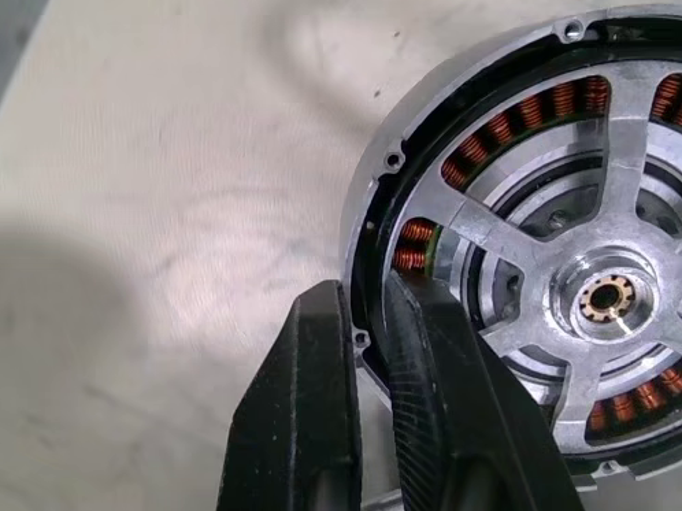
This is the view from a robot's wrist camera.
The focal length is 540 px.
- How far back from the lens is the motor housing at (486, 160)? Answer in a sentence.
- The range from the camera to the motor housing at (486, 160) is 4.2 inches.
- Estimate the camera's range to the spoked rotor at (599, 299). Answer in a sentence.
- Along the camera's viewing axis, the spoked rotor at (599, 299) is 4.2 inches out.
- Verify: the spot at pixel (193, 430) has smaller depth from the camera than the spot at pixel (549, 47). Return a boolean.
- false
- Can you measure the spoked rotor at (599, 299) to the spot at pixel (549, 47)? Answer in a sentence.
- The segment joining the spoked rotor at (599, 299) and the spot at pixel (549, 47) has a length of 1.9 inches.
- Which is closer: the spot at pixel (181, 278), the spot at pixel (274, 434)? Answer in a sentence.
- In the depth comparison of the spot at pixel (181, 278) and the spot at pixel (274, 434), the closer one is the spot at pixel (274, 434).
- Give me the range from the camera to the spot at pixel (536, 466). Answer in a sentence.
- The camera is separated from the spot at pixel (536, 466) by 2.4 inches.
- Depth comparison between the spot at pixel (670, 14) and the spot at pixel (240, 55): which is farther? Answer in a sentence.
- Of the spot at pixel (670, 14) and the spot at pixel (240, 55), the one farther from the camera is the spot at pixel (240, 55).
